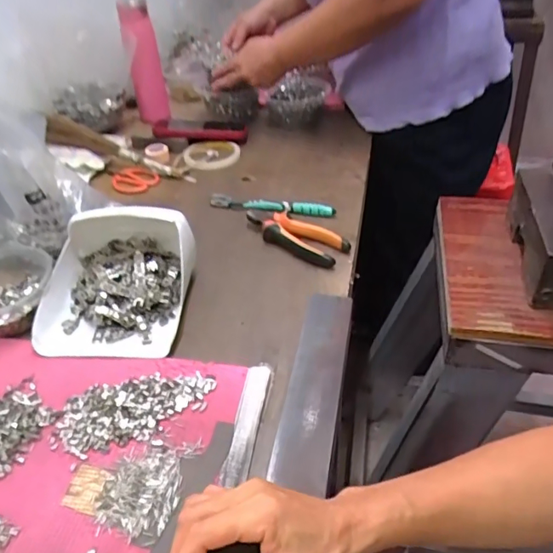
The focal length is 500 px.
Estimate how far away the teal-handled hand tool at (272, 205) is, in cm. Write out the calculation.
Opposite edges: (210, 200), (335, 212)
Physical span across the line of sight ≈ 18.6 cm
Span in the image = sqrt((335 - 210)^2 + (212 - 200)^2) = 126 px
Distance from the camera = focal length * physical span / span in the image = 500 * 18.6 / 126 = 73.8 cm
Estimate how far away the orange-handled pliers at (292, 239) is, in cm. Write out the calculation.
Opposite edges: (249, 211), (343, 253)
Physical span across the line of sight ≈ 13.8 cm
Span in the image = sqrt((343 - 249)^2 + (253 - 211)^2) = 103 px
Distance from the camera = focal length * physical span / span in the image = 500 * 13.8 / 103 = 67.0 cm
